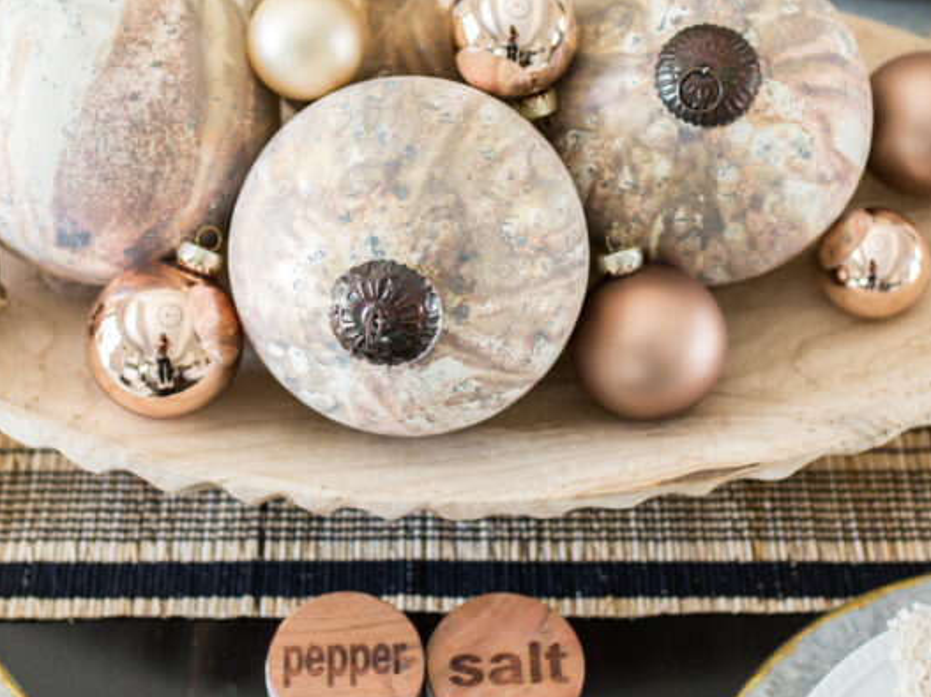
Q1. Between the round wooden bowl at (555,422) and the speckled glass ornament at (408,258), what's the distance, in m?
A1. 0.121

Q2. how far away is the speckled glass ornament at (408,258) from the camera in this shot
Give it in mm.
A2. 828

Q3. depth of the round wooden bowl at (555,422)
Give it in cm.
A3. 89.5

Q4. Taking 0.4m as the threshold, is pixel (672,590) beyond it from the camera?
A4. Yes.

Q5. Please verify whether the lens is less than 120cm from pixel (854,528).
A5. Yes.

